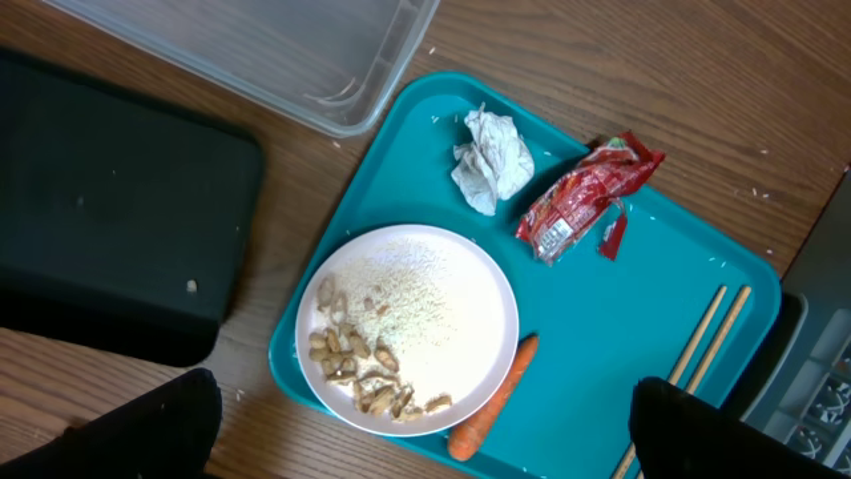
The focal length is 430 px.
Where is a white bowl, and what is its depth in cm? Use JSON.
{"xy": [488, 292], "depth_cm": 37.1}
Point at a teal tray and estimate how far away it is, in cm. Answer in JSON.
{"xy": [613, 313], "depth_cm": 40.2}
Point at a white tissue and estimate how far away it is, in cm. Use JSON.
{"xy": [495, 170], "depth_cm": 32.7}
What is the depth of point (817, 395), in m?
0.363
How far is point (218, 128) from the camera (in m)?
0.333
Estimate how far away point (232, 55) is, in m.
0.324
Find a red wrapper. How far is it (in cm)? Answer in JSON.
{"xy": [613, 172], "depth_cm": 35.1}
